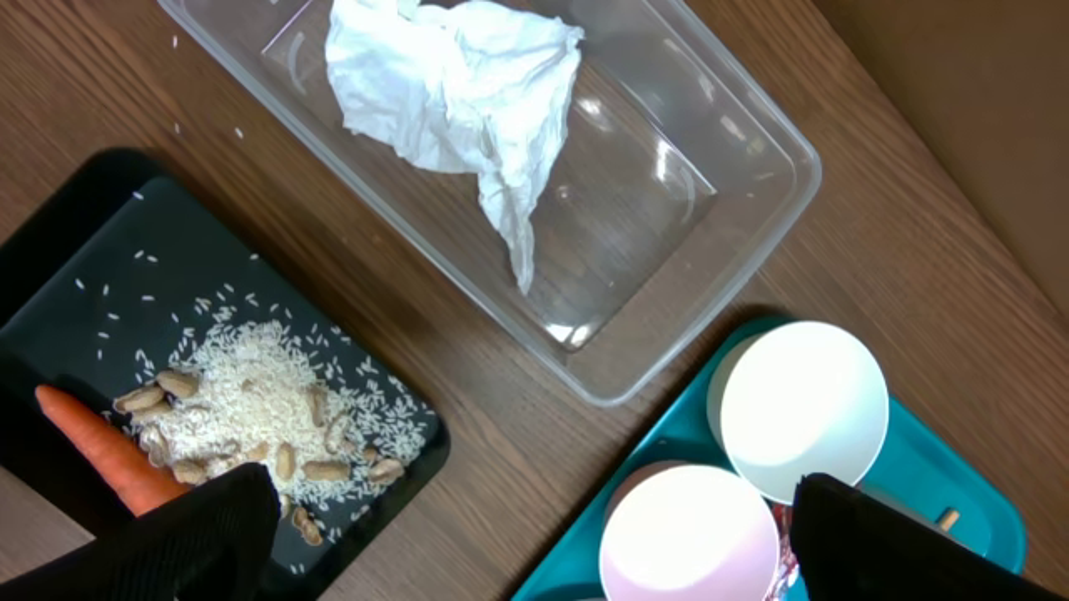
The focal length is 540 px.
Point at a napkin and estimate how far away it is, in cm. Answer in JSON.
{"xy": [460, 84], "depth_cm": 34.2}
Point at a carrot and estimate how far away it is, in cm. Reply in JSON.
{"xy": [97, 454], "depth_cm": 32.9}
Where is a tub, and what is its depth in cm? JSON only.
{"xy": [685, 191], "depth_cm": 38.6}
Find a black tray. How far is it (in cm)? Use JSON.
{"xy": [84, 301], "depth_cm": 34.2}
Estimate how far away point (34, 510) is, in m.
0.34
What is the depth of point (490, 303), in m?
0.28
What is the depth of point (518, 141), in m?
0.35
